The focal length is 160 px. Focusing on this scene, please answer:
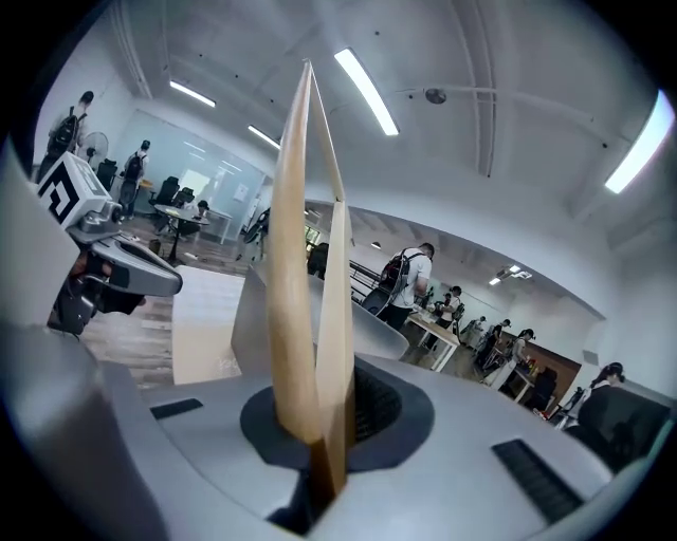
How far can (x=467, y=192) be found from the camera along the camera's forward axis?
2.250m

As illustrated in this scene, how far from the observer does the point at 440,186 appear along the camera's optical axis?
2.561m

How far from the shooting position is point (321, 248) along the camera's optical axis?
273.9 centimetres

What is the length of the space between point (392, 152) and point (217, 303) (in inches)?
168.57

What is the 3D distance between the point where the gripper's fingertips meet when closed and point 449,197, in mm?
3432

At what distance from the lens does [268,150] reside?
433.4cm

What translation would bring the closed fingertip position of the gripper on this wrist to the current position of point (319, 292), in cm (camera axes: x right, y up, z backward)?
(-5.7, -0.3, -37.8)

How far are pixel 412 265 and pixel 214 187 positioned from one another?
5.743m

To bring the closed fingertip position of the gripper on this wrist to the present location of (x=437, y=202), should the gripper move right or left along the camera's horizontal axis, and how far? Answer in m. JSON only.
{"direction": "right", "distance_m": 1.826}

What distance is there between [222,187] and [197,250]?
2.630 meters

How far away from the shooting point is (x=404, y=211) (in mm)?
2988

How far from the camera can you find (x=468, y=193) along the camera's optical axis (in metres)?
2.240

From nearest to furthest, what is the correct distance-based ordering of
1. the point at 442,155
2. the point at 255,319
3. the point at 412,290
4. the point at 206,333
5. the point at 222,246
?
1. the point at 255,319
2. the point at 206,333
3. the point at 412,290
4. the point at 442,155
5. the point at 222,246

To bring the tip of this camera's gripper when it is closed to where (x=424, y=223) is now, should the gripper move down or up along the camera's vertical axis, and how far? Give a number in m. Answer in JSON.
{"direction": "up", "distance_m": 1.002}

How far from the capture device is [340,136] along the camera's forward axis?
11.140ft

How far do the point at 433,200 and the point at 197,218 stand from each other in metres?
3.849

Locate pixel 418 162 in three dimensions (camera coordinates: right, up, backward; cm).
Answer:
(166.6, 241.0, -282.3)

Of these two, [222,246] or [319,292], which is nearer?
[319,292]

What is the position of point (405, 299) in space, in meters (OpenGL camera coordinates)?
(0.798, -0.313, -1.874)

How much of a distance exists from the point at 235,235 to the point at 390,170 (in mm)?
5306

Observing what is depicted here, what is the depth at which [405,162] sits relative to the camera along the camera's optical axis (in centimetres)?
300.7

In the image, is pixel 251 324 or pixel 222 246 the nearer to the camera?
pixel 251 324

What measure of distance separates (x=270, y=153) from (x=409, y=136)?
448.7cm

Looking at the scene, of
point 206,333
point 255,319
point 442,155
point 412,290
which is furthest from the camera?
point 442,155

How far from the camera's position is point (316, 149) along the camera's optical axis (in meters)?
4.348

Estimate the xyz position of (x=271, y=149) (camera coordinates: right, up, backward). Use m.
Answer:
(-2.356, 4.243, -4.367)

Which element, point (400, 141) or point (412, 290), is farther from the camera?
point (400, 141)
